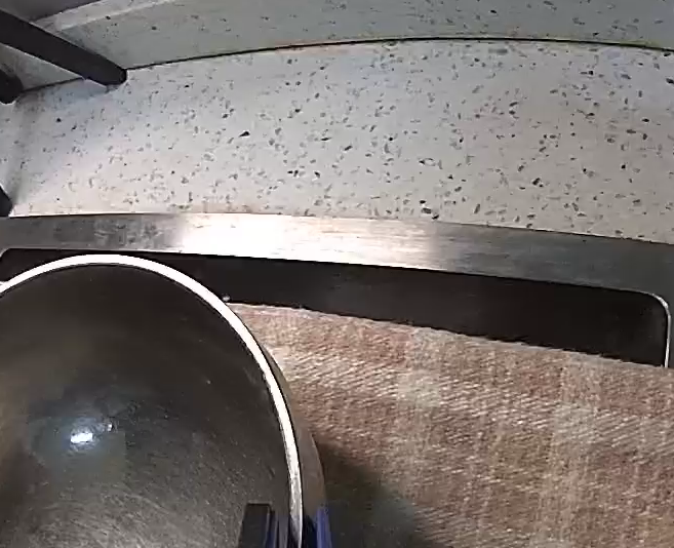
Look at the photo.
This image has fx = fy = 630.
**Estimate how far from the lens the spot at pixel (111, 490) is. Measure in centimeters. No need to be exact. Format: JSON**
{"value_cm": 16}

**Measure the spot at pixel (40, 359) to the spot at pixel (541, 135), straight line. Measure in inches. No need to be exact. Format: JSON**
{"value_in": 8}

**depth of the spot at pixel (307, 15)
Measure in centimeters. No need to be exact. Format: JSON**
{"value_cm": 28}

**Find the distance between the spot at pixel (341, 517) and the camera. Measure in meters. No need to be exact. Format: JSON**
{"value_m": 0.11}

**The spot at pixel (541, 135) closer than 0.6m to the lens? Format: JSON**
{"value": true}

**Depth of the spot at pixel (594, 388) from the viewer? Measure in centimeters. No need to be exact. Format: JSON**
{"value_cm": 17}

